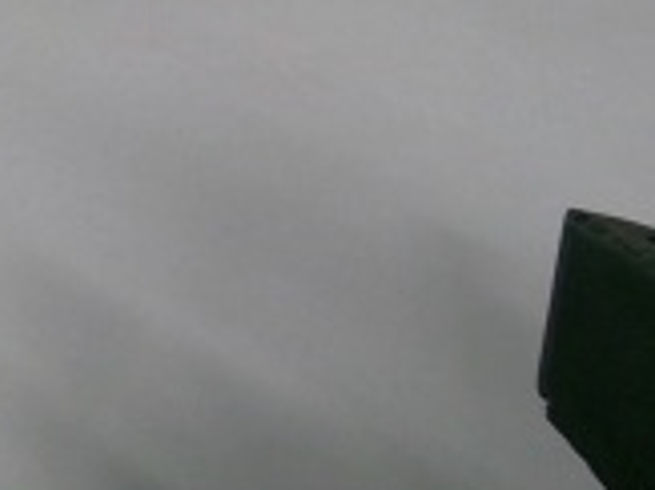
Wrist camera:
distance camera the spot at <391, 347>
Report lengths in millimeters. Depth: 141 mm.
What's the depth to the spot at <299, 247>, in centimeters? Estimated at 14.9 cm.
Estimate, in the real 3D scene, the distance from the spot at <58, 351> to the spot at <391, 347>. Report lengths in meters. Just about 0.053 m.
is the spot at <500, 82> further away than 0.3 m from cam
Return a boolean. False
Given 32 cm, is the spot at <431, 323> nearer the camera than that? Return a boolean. True
